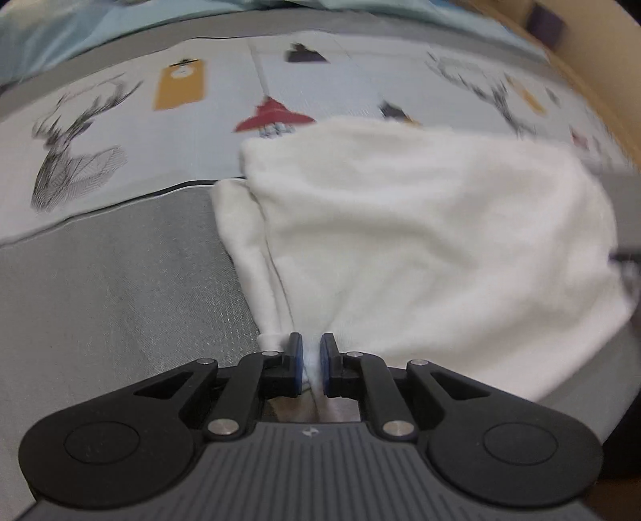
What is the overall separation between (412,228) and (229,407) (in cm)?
14.2

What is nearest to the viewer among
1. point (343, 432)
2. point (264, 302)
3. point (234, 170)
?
point (343, 432)

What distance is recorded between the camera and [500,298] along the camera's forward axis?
15.6cm

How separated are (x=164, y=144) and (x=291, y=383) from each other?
237 millimetres

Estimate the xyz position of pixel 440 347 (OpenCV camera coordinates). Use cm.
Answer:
(5.7, 3.1, 14.5)

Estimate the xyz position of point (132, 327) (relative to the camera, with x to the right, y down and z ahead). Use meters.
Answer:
(-0.124, 0.025, 0.162)

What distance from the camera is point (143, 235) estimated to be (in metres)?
0.19

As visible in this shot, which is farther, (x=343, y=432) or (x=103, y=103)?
(x=103, y=103)

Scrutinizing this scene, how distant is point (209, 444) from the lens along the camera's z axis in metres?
0.05

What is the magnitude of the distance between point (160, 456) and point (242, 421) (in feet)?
0.07

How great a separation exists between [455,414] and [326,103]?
11.20 inches

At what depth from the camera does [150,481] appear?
1.63 inches

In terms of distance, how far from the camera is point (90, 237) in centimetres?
18.2

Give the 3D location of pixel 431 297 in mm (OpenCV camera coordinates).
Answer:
(56, 6, 157)

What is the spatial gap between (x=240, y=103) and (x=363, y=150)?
141mm

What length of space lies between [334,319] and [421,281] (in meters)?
0.05

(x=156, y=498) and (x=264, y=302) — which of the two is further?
(x=264, y=302)

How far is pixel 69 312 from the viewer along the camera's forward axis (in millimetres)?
161

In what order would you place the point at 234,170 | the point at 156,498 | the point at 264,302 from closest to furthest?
the point at 156,498, the point at 264,302, the point at 234,170

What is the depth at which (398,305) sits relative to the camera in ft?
0.51

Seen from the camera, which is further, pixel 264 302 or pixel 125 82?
pixel 125 82

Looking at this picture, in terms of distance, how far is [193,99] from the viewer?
0.788 feet

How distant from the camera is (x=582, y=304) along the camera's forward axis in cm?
16.9
